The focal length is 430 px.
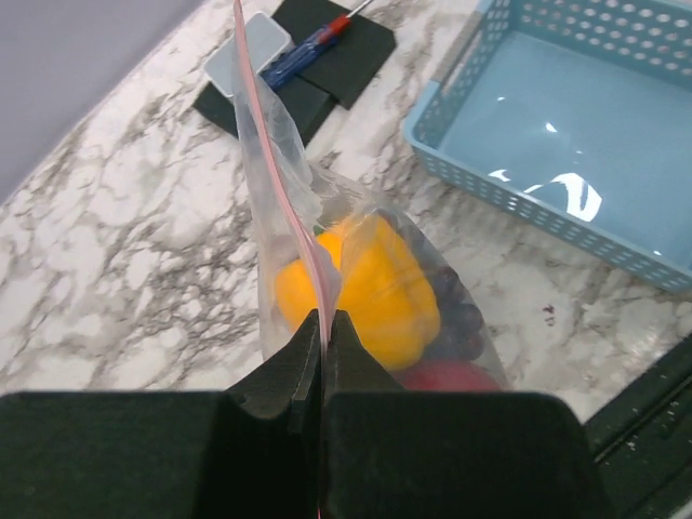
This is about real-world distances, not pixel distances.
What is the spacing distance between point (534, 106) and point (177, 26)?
50.6cm

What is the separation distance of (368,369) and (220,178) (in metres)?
0.494

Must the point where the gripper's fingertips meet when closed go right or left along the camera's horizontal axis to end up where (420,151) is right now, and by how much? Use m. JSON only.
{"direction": "right", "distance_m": 0.074}

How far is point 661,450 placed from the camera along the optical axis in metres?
0.368

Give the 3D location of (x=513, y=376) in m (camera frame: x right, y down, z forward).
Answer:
(0.158, 0.108, 0.407)

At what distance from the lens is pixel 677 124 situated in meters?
0.410

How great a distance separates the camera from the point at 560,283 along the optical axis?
412 mm

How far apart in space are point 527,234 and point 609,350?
0.436 ft

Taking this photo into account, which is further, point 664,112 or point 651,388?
point 664,112

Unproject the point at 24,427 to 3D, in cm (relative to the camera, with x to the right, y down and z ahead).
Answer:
(-2.4, 1.2, 3.1)

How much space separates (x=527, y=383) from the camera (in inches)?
15.88

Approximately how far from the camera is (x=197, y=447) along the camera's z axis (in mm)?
31

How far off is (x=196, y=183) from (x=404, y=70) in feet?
0.967

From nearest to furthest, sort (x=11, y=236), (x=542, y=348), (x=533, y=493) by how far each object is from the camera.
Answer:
(x=533, y=493), (x=542, y=348), (x=11, y=236)

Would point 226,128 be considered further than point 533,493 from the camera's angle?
Yes

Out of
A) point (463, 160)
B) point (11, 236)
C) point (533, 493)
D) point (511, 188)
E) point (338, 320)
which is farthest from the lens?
point (11, 236)

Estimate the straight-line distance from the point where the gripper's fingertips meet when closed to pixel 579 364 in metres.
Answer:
0.340

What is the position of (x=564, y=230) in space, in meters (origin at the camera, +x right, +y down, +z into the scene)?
(0.195, -0.031, 0.382)

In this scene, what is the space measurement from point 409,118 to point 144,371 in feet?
1.380

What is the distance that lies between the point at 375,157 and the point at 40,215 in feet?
1.615

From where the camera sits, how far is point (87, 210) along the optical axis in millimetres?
583

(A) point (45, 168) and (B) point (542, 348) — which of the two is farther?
(A) point (45, 168)

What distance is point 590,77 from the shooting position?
43.9 cm

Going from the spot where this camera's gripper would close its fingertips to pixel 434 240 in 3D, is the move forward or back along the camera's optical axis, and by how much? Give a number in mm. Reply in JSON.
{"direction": "forward", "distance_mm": 303}

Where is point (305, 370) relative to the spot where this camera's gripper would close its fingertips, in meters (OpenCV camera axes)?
(-0.003, 0.004, -0.059)

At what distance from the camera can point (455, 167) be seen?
0.382m

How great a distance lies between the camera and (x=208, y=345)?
0.496 meters
